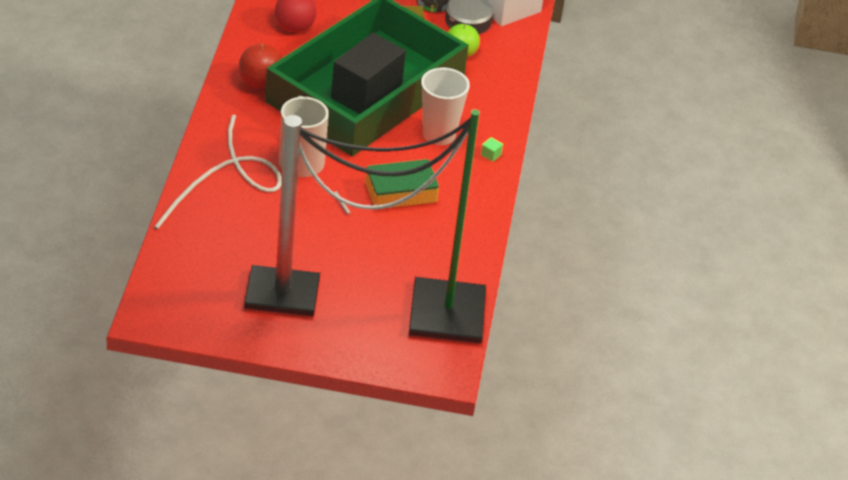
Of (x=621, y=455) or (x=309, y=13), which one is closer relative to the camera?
(x=309, y=13)

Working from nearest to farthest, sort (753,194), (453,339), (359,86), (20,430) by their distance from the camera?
(453,339)
(359,86)
(20,430)
(753,194)

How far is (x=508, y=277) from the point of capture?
4525 millimetres

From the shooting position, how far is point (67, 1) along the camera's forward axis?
5077 millimetres

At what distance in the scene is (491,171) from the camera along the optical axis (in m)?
3.538

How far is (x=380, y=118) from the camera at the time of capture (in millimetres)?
3541

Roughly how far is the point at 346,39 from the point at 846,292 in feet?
4.757

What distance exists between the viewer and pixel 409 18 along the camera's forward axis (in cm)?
371.3

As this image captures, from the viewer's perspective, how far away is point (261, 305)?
3245 mm

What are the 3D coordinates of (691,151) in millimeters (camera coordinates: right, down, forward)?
(619, -205, 4882)

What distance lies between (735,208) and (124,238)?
136.6 cm

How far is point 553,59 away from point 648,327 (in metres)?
0.899

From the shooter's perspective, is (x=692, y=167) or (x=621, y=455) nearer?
(x=621, y=455)

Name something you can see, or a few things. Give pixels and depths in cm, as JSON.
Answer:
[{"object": "cup", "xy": [442, 102], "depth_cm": 349.7}, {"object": "can", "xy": [469, 14], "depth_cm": 378.8}]

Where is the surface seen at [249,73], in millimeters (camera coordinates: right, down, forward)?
(-298, -284, 3595)

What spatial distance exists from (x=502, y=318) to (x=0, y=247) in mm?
1070

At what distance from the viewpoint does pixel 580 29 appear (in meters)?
5.179

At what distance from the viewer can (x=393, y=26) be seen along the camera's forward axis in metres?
3.752
